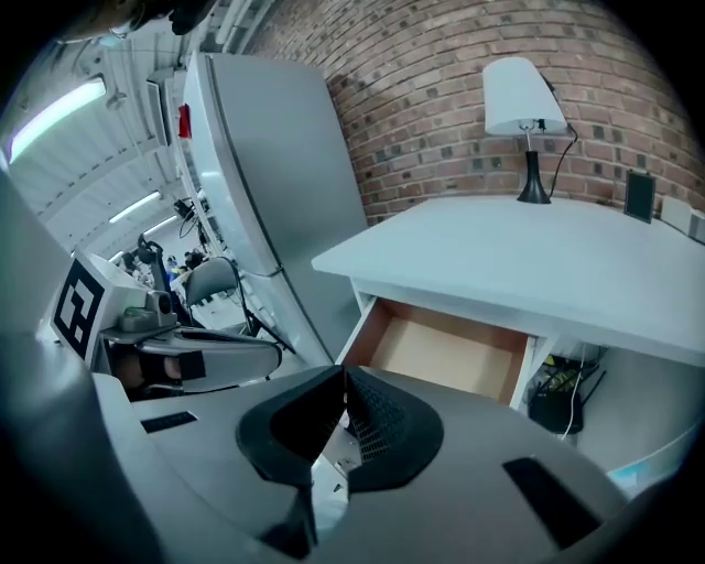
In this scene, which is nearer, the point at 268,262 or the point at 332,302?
the point at 268,262

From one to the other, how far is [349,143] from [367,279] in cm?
80.0

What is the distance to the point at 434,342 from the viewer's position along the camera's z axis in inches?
12.56

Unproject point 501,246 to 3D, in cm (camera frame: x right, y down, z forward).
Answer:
(18.4, -4.4, 16.0)

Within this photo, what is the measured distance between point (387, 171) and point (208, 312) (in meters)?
2.536

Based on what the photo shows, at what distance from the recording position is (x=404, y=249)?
0.222m

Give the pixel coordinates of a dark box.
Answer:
[562,396]

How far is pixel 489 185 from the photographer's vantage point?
42.2cm

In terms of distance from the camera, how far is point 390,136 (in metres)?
0.535

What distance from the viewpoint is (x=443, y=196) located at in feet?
1.811

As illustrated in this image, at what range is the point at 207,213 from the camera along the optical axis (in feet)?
2.239

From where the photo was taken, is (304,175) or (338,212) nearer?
(304,175)

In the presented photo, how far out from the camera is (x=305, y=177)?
0.513 m

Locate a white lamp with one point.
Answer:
[522, 95]

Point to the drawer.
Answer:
(447, 354)

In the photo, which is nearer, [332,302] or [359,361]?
[359,361]

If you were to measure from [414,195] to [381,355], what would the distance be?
24.52 inches

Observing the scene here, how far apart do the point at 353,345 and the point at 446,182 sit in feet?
2.095

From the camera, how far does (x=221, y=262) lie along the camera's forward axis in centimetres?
69.7

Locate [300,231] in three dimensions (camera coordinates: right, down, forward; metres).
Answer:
(-0.171, -0.171, 0.536)
